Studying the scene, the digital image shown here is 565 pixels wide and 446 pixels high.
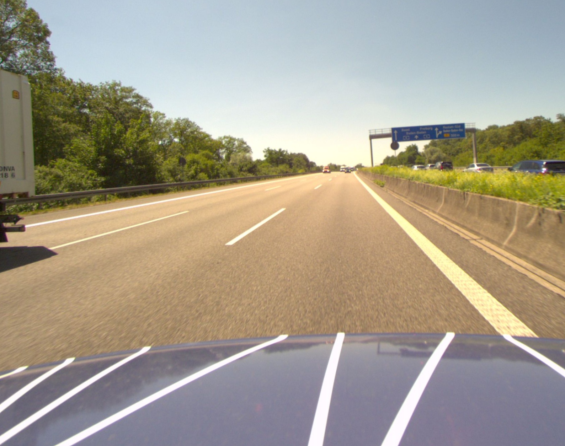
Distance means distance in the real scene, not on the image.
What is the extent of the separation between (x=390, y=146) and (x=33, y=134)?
2303cm

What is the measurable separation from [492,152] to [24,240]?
213ft

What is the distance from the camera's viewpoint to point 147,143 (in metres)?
28.8

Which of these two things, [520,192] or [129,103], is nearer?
[520,192]

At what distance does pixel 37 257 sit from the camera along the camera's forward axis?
7.95 m

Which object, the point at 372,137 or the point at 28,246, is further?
the point at 372,137

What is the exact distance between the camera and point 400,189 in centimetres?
1630

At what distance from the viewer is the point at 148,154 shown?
29536mm

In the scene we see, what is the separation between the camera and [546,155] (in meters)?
38.2

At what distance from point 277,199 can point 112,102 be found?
191 ft

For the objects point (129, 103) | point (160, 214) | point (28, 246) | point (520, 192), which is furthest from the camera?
point (129, 103)

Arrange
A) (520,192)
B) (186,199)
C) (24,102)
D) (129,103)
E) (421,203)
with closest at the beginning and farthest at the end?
(520,192), (24,102), (421,203), (186,199), (129,103)

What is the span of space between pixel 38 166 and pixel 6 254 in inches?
79.1

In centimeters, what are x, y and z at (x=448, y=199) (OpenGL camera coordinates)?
(471, 62, -840)

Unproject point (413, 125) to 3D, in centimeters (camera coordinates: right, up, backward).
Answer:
(2428, 1761, -5446)

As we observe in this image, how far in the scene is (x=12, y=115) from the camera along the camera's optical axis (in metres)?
7.90

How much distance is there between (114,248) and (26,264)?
4.68 ft

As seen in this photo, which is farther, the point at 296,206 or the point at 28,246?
the point at 296,206

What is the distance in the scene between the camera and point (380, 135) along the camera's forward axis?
2225 inches

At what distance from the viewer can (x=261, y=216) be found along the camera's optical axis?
467 inches

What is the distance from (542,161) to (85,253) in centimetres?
4742

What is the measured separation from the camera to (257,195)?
20916 millimetres

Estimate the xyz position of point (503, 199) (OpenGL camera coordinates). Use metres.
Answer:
(4.09, 0.39, -5.33)
